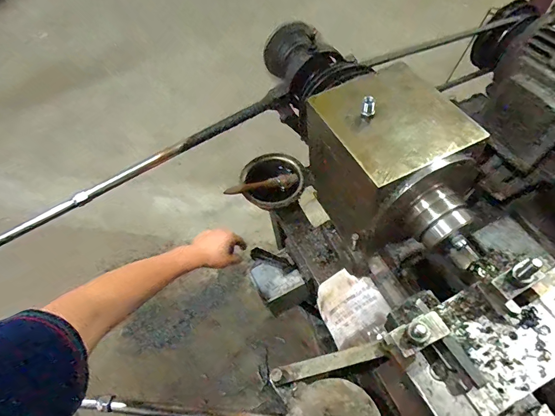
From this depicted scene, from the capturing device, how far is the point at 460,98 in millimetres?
670

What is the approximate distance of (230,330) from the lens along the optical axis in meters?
1.324

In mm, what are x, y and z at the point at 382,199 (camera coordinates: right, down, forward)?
(119, -10, 395)

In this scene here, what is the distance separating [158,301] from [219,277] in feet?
0.808

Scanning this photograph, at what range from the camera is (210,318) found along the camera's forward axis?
1.360 meters

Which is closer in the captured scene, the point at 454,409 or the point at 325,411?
the point at 454,409

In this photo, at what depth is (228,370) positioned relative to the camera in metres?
1.245

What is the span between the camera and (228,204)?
5.164 feet

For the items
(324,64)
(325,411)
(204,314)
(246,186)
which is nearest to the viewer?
(325,411)

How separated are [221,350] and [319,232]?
80.7 cm

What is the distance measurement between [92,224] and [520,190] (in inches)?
56.17

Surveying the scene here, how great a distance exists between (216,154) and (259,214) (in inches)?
13.74

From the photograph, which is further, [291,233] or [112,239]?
[112,239]

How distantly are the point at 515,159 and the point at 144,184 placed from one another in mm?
1333

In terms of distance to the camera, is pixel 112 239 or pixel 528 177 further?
pixel 112 239

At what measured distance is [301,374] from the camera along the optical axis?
40.1 centimetres

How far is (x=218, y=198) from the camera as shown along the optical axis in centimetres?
161.5

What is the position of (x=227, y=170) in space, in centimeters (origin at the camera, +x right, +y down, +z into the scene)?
(-24.7, -18.4, 174.9)

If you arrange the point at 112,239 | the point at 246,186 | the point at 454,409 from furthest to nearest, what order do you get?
the point at 112,239
the point at 246,186
the point at 454,409

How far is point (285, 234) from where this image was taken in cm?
72.1

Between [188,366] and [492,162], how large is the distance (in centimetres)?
117.1

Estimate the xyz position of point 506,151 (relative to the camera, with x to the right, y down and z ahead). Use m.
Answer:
(0.364, -0.090, 0.552)

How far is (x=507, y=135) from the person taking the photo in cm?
53.9
